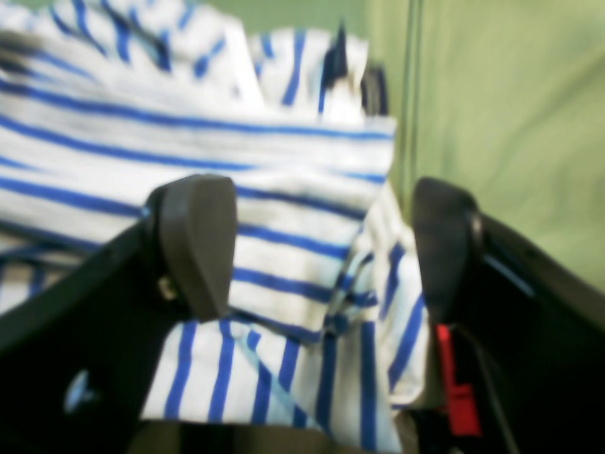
is the t-shirt at x=298, y=214 further away than 7cm from cam
Reply YES or NO.
=> YES
What's the range from the camera to the surface at x=274, y=263? Tell me briefly.
=> 15.8cm, roughly.
What's the length of the vector from the surface at x=274, y=263 to the t-shirt at x=298, y=214? Tell me briefly.
=> Best guess: 2.5cm.
Estimate the real-world distance between the surface at x=427, y=409 and the surface at x=530, y=137. Answer in a sentence.
=> They're about 14.1cm apart.
Based on this photo, what's the distance between the surface at x=74, y=169 and the surface at x=310, y=77? Tell me briefly.
=> Approximately 12.1cm.
Report the depth value at the surface at x=74, y=169. Answer in a sentence.
=> It's about 16.7cm away.
how far apart the surface at x=279, y=140 and the surface at x=42, y=84
Tell me briefly.
=> Just about 11.9cm.
Guess how far the surface at x=42, y=84 is from the lens. Tell me briefly.
=> 17.5cm, roughly.
